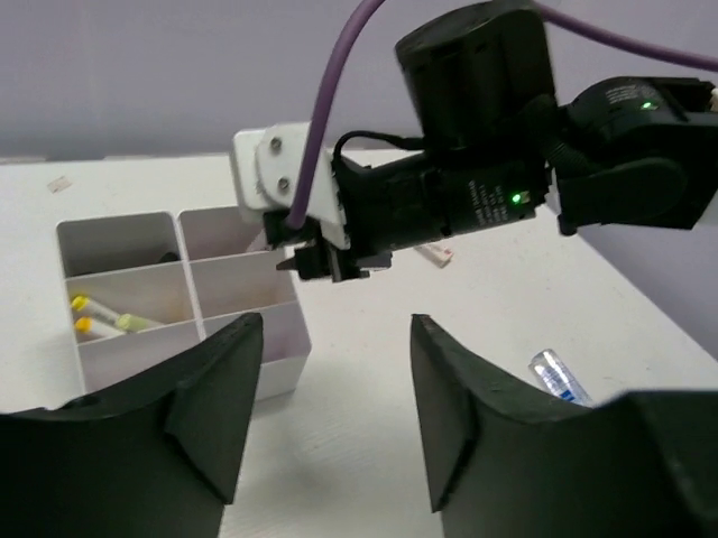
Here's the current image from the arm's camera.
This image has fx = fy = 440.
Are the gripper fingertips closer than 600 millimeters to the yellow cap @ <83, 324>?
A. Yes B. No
A.
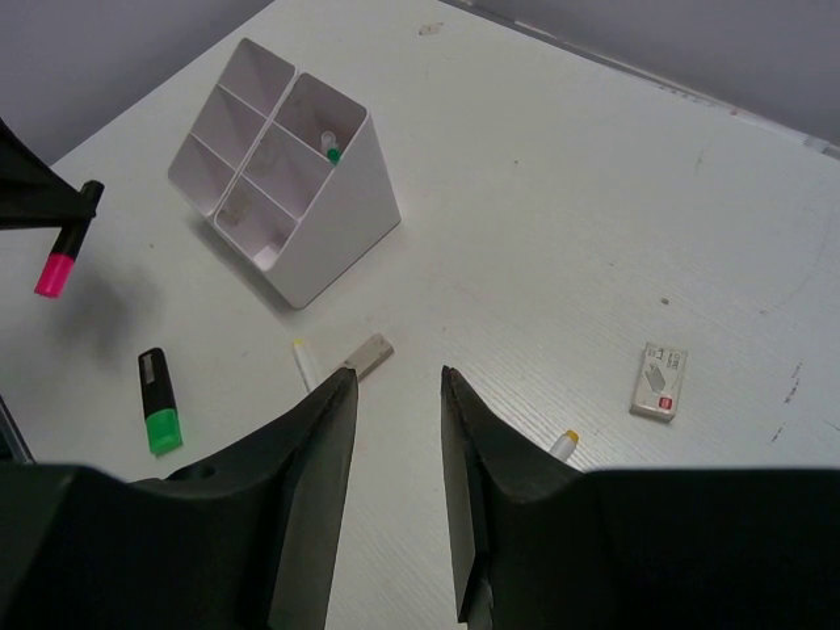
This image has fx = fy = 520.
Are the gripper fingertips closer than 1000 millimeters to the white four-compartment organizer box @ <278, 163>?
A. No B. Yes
B.
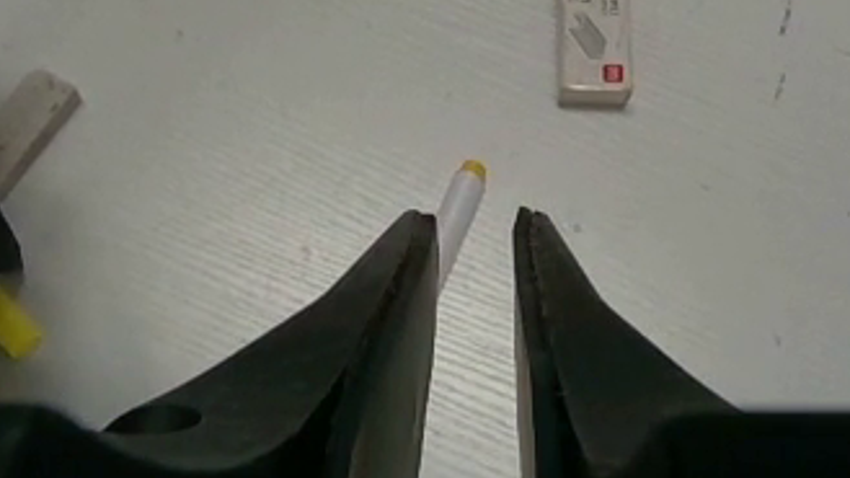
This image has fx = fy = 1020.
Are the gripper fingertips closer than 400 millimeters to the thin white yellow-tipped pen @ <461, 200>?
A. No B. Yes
B.
